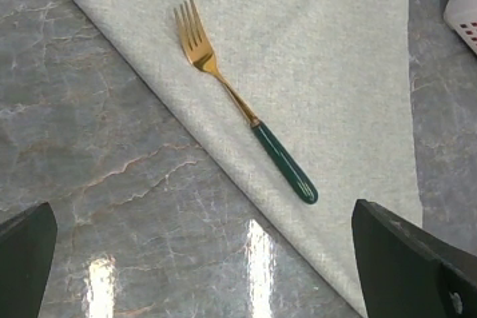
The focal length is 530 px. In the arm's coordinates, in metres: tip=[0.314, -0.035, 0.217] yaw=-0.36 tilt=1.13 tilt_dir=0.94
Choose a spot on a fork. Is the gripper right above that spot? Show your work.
Fork: pixel (195, 43)
Where the gripper would land: (45, 230)
Error right in the image ~ 0.101 m
Error up in the image ~ 0.137 m
Image right, in the arm's axes = (cos(yaw), sin(yaw)) = (cos(-0.36), sin(-0.36)) = (0.936, -0.352)
Image up, in the arm's axes = (-sin(yaw), cos(yaw)) = (0.352, 0.936)
Move = error right * image right + error up * image up = 0.101 * (0.936, -0.352) + 0.137 * (0.352, 0.936) = (0.143, 0.093) m
Target = tip + move = (0.314, -0.035) + (0.143, 0.093) = (0.457, 0.058) m
Distance to move = sqrt(0.143**2 + 0.093**2) = 0.171 m
Lined up (within 0.02 m)? 0.171 >= 0.02, so no
